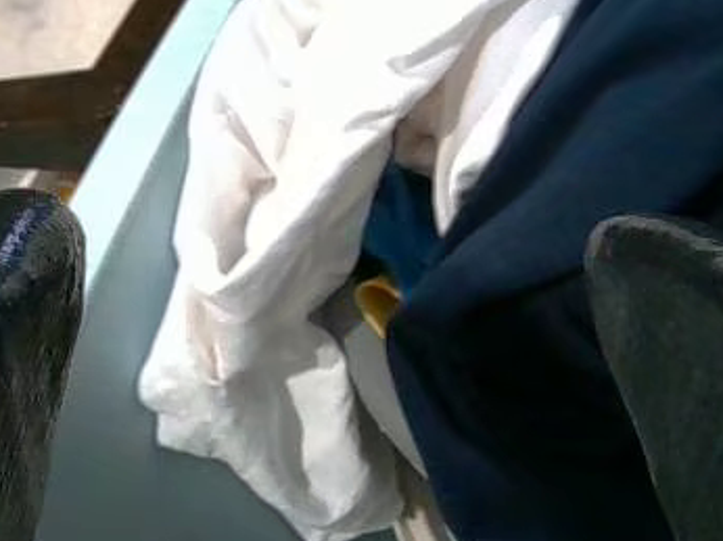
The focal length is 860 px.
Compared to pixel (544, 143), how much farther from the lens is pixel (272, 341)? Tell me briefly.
It's 0.083 meters deeper.
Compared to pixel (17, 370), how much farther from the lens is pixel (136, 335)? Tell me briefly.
It's 0.210 meters deeper.
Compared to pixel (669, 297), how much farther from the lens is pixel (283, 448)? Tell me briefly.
It's 0.201 meters deeper.
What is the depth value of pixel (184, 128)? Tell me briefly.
About 0.311 meters from the camera.
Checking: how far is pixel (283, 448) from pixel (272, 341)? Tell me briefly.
The distance is about 0.038 meters.
